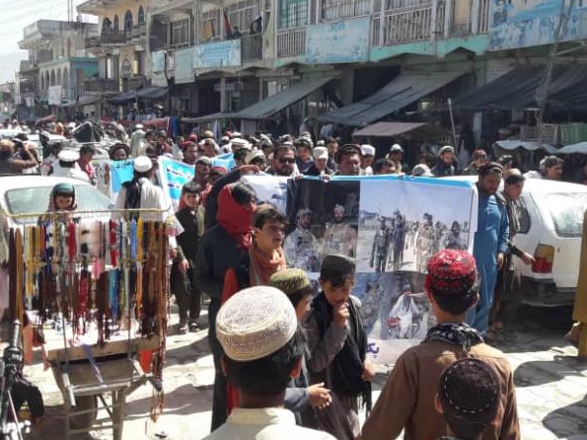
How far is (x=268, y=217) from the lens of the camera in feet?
13.4

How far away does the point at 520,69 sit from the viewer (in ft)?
56.0

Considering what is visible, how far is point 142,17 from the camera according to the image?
43.8 m

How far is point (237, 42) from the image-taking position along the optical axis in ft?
95.1

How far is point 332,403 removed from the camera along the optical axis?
12.0 feet

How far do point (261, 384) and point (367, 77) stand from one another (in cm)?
2279

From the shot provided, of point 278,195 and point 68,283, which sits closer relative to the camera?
point 68,283

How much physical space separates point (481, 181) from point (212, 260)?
2600 mm

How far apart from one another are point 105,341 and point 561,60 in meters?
13.9

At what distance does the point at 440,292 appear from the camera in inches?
111

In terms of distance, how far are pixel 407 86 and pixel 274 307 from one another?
19.5m

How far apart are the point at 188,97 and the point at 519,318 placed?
29.9 metres

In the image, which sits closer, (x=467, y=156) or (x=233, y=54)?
(x=467, y=156)

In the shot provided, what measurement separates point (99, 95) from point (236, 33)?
17.6m

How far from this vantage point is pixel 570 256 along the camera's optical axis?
25.3 feet

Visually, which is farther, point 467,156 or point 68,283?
point 467,156

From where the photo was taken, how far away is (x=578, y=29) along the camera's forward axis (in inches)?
580

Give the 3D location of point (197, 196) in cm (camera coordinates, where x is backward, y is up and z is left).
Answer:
(-816, 25, 100)

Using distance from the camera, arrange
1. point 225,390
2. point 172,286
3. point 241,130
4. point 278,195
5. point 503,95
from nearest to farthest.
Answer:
1. point 225,390
2. point 278,195
3. point 172,286
4. point 503,95
5. point 241,130

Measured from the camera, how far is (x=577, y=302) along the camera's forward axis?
693cm

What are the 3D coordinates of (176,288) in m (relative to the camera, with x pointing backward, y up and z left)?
(-7.99, -0.70, 1.20)

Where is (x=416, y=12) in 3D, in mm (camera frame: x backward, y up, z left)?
(-19743, 5371, -3188)

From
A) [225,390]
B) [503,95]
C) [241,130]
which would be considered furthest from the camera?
[241,130]
